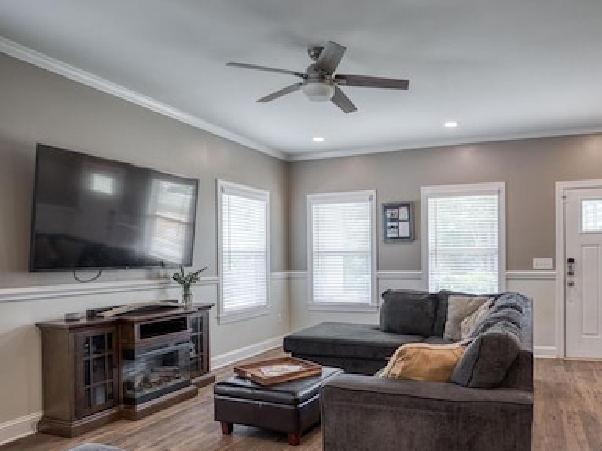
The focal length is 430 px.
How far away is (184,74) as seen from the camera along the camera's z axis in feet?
12.5

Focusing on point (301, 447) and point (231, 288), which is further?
point (231, 288)

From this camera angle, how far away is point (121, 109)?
167 inches

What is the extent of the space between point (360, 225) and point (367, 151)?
39.5 inches

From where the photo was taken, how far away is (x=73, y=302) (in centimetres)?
374

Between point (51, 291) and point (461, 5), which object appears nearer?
point (461, 5)

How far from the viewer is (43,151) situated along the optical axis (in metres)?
3.46

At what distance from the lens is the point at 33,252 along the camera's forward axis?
3.42 m

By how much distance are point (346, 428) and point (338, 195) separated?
4.33 meters

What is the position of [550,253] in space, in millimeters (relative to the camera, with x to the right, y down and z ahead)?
(2939, 324, 4632)

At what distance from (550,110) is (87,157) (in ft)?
13.7

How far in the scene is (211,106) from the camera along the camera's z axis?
178 inches

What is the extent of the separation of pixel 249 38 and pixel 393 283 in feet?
11.6

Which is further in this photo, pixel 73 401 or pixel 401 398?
pixel 73 401

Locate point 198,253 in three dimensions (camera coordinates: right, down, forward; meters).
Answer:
(-1.04, 0.33, 4.89)

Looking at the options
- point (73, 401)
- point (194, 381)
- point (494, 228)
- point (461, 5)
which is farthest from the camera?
point (494, 228)

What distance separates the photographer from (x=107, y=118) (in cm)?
412

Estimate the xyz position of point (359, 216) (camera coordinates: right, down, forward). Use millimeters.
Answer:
(837, -116, 5914)

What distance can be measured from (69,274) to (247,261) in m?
2.18

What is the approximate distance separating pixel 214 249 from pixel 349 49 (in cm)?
277

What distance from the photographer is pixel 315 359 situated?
4065 millimetres

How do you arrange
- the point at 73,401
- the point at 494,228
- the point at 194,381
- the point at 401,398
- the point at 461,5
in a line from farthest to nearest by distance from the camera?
the point at 494,228 → the point at 194,381 → the point at 73,401 → the point at 461,5 → the point at 401,398

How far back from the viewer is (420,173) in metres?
5.52
